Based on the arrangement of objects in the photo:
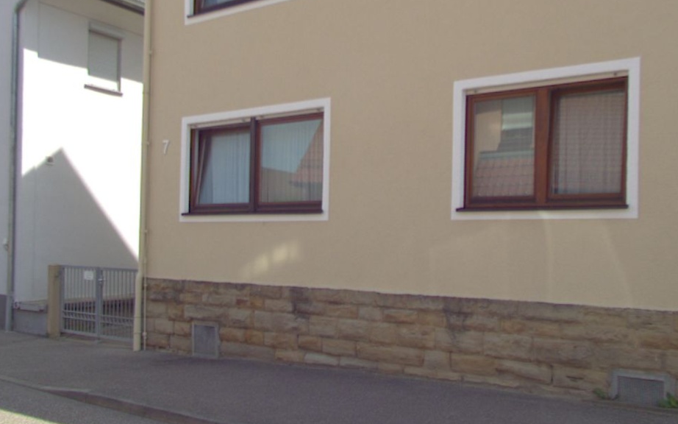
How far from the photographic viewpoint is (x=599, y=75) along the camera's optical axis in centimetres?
726

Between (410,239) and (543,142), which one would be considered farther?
(410,239)

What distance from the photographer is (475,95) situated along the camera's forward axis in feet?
26.5

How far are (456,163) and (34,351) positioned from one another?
7725 millimetres

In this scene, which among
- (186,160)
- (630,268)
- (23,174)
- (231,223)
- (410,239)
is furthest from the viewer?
(23,174)

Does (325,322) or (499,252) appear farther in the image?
(325,322)

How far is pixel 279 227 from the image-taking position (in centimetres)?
945

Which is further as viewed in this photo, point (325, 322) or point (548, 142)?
point (325, 322)

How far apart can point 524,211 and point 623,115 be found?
1.32 meters

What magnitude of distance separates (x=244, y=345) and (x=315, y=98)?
128 inches

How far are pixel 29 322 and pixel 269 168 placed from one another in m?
5.77

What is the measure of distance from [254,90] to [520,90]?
3670mm

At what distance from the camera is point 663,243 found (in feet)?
22.5

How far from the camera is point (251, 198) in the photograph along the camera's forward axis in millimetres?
9898

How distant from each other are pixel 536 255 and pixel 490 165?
1.29 metres

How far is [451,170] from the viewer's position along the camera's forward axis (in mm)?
8129

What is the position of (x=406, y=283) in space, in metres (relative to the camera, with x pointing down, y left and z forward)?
(0.79, -0.75, 8.33)

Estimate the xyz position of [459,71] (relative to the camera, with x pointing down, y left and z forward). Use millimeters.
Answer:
(-1480, -1306, 8107)

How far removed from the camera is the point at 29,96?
13.3 metres

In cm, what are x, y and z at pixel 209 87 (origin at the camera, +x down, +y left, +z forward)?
(-172, 185, 1036)

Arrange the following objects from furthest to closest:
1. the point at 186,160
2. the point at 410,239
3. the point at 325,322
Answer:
the point at 186,160 → the point at 325,322 → the point at 410,239

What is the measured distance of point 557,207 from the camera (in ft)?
24.7

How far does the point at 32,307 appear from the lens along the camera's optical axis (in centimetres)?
1331
